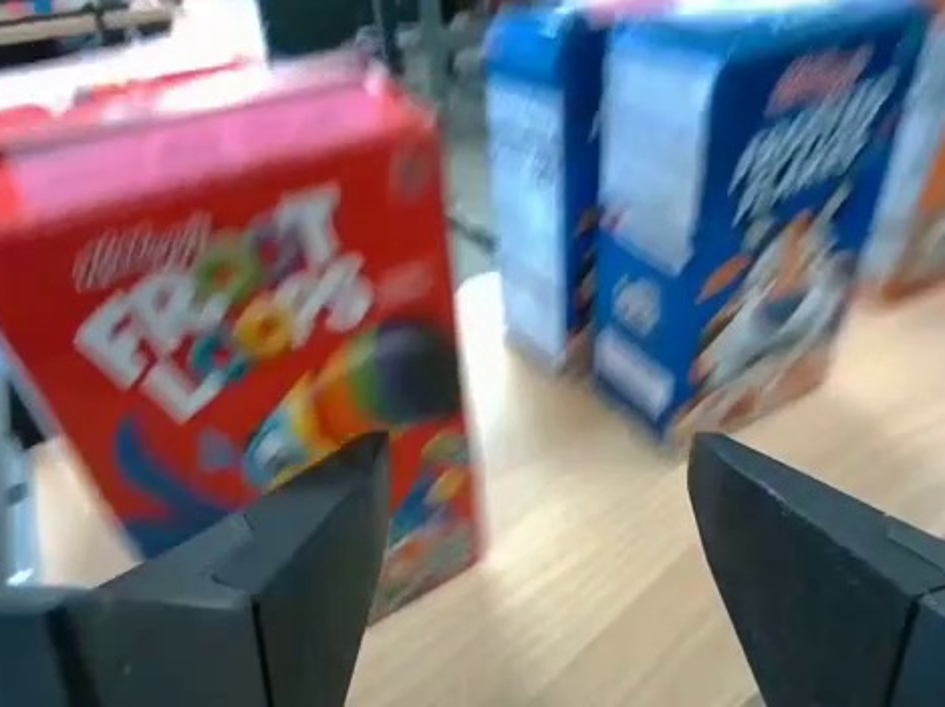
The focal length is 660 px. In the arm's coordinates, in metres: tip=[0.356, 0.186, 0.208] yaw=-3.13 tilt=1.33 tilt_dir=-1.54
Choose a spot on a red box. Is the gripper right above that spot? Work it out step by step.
Red box: at (192, 250)
Where the gripper would land: (554, 693)
Gap right in the picture ~ -0.055 m
Gap up in the picture ~ 0.013 m
Picture right, in the arm's axes = (cos(yaw), sin(yaw)) = (cos(-3.13), sin(-3.13)) = (-1.000, -0.012)
Picture up, in the arm's axes = (-sin(yaw), cos(yaw)) = (0.012, -1.000)
Move = gap right * picture right + gap up * picture up = -0.055 * (-1.000, -0.012) + 0.013 * (0.012, -1.000) = (0.055, -0.012) m
Target = tip + move = (0.356, 0.186) + (0.055, -0.012) = (0.411, 0.174) m
Length of the move = sqrt(0.055**2 + (-0.012)**2) = 0.056 m
Lined up (within 0.02 m)? 0.056 >= 0.02, so no
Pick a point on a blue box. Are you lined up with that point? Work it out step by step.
Blue box: at (756, 89)
Where the gripper would land: (554, 693)
Gap right in the picture ~ 0.052 m
Gap up in the picture ~ 0.071 m
Picture right, in the arm's axes = (cos(yaw), sin(yaw)) = (cos(-3.13), sin(-3.13)) = (-1.000, -0.012)
Picture up, in the arm's axes = (-sin(yaw), cos(yaw)) = (0.012, -1.000)
Move = gap right * picture right + gap up * picture up = 0.052 * (-1.000, -0.012) + 0.071 * (0.012, -1.000) = (-0.051, -0.072) m
Target = tip + move = (0.356, 0.186) + (-0.051, -0.072) = (0.305, 0.114) m
Length of the move = sqrt((-0.051)**2 + (-0.072)**2) = 0.088 m
Lined up (within 0.02 m)? 0.088 >= 0.02, so no
